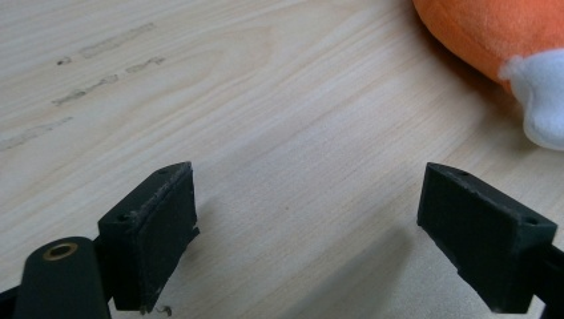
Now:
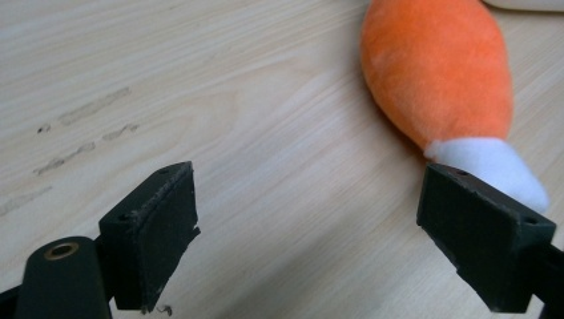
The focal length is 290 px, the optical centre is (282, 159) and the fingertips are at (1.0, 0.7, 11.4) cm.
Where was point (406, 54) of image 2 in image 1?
out of view
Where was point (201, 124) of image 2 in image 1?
[232, 57]
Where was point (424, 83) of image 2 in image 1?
out of view
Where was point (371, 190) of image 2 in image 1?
[430, 125]
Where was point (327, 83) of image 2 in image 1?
[371, 18]
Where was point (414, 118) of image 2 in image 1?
[486, 34]
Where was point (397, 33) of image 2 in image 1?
out of view
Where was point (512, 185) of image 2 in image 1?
out of view
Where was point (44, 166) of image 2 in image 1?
[64, 97]
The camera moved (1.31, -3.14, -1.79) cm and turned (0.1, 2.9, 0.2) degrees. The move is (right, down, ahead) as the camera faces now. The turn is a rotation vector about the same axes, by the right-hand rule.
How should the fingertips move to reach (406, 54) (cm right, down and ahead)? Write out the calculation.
Same point in image 1: out of view, so can't triangulate
Depth ≈ 14.3 cm
Right of the camera = (x - centre x) × depth / focal length = (406 - 282) × 14.3 / 290 = 6.1 cm
Down from the camera = (y - centre y) × depth / focal length = (54 - 159) × 14.3 / 290 = -5.2 cm
From the fingertips = (right, down, depth) - fingertips = (6.1, -5.2, 14.3) - (1.0, 0.7, 11.4) = (5.1, -5.9, 2.9) cm
Would the fingertips close on that exact spot? no
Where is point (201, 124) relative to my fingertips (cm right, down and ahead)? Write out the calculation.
Same point in image 1: (232, 57)
Lens distortion: small
Corrected for the turn = (232, 57) rotated by (-0.1, -2.9, -0.2) degrees = (216, 57)
Shift in y = 57 - 124 = -67 px
Pixels from centre = 57 - 159 = -102 px
Depth = (focal length × move down - pixels from centre × move ahead) / shift = (290 × (-3.14) - (-102) × (-1.79)) / (-67) = (-910.6 - 182.58) / (-67) = -1093.18 / (-67) = 16.3 cm
Right of the camera = (x - centre x) × depth / focal length = (201 - 282) × 16.3 / 290 = -4.6 cm
Down from the camera = (y - centre y) × depth / focal length = (124 - 159) × 16.3 / 290 = -2.0 cm
From the fingertips = (right, down, depth) - fingertips = (-4.6, -2.0, 16.3) - (1.0, 0.7, 11.4) = (-5.6, -2.7, 4.9) cm
Would the fingertips close on that exact spot? no
